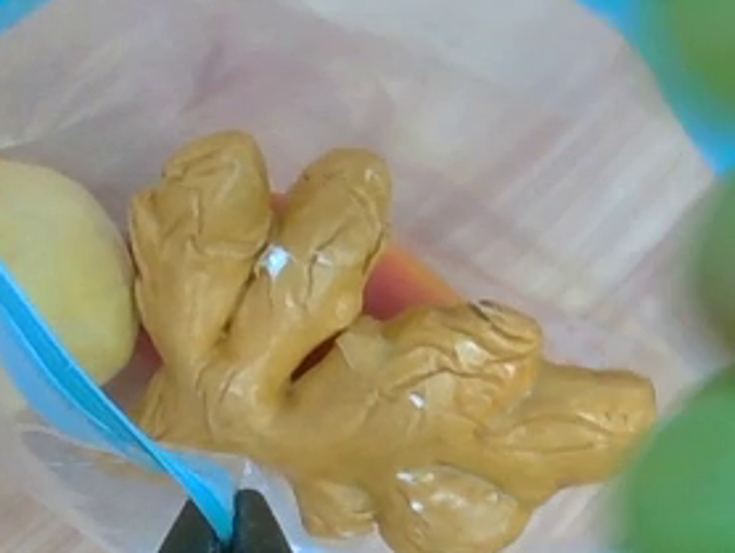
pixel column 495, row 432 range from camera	19.9 cm.
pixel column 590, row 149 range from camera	35.7 cm.
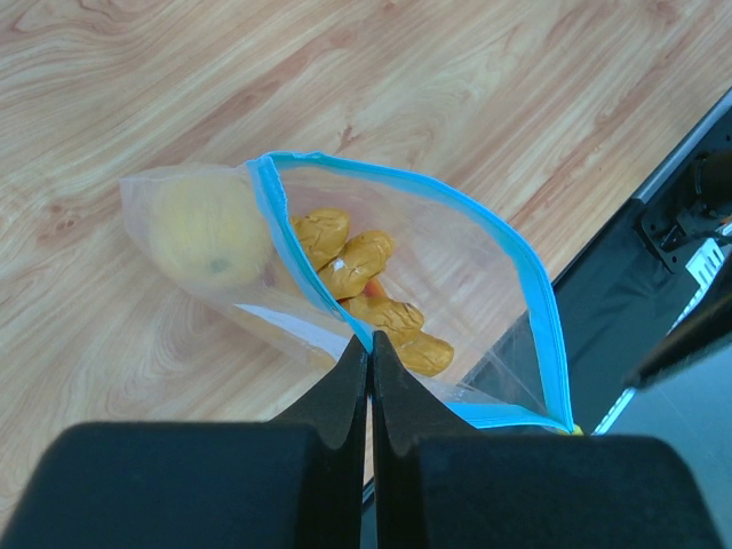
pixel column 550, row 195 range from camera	38.7 cm.
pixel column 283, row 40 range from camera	31.4 cm.
